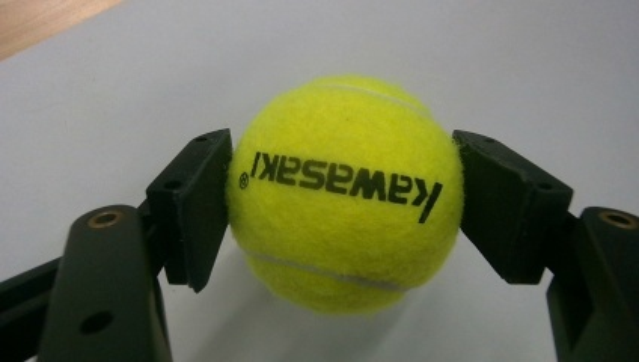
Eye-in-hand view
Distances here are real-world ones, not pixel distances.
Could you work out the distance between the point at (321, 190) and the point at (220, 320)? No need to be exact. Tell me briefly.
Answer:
Looks like 77 mm.
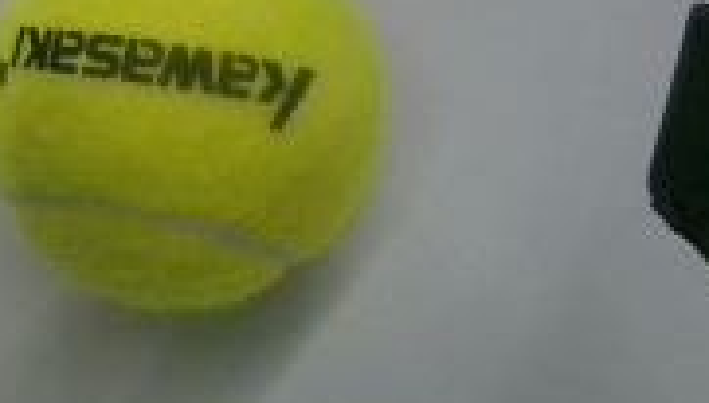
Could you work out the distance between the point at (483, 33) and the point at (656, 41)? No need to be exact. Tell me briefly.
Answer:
Looks like 40 mm.
